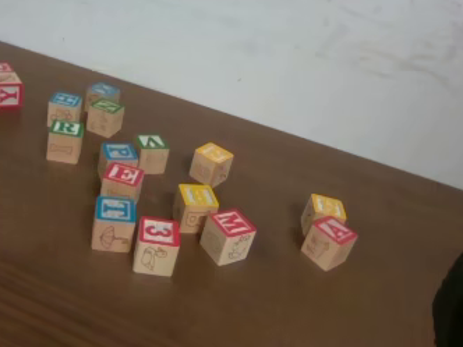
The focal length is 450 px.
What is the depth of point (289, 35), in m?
0.568
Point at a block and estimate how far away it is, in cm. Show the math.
Location: (158, 245)
Endpoints: (153, 273), (162, 218)
Apparent size = √((162 - 153)² + (273 - 218)²) = 56 px
Real size ≈ 4.1 cm
Distance = focal length · real size / apparent size = 450 · 4.1 / 56 = 32.9 cm
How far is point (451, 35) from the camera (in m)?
0.513
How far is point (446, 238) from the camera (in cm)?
47.3
